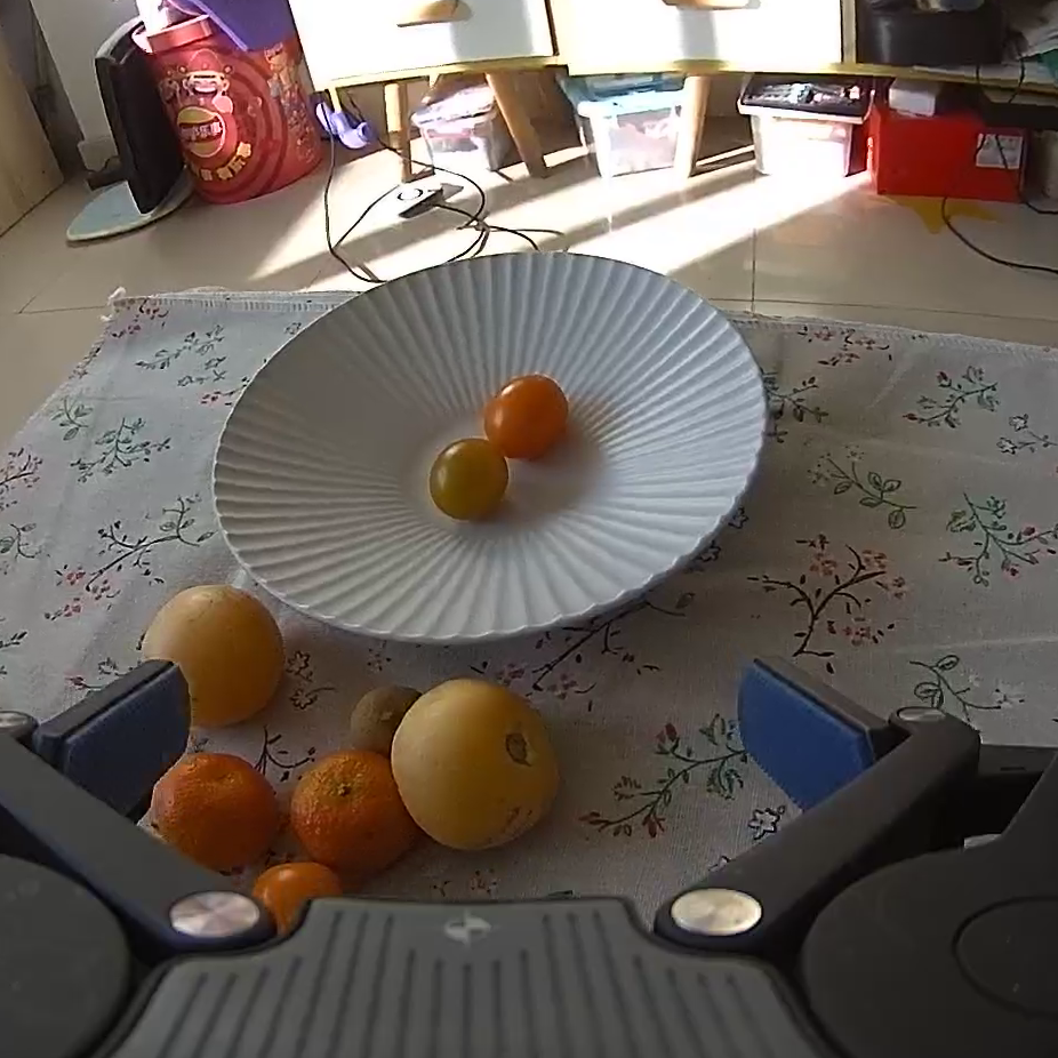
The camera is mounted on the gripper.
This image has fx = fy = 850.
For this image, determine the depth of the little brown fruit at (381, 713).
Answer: about 25.1 centimetres
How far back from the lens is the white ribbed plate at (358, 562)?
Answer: about 29.3 centimetres
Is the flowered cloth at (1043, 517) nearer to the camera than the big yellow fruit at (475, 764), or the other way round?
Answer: the big yellow fruit
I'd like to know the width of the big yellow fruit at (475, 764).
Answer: about 4.5 centimetres
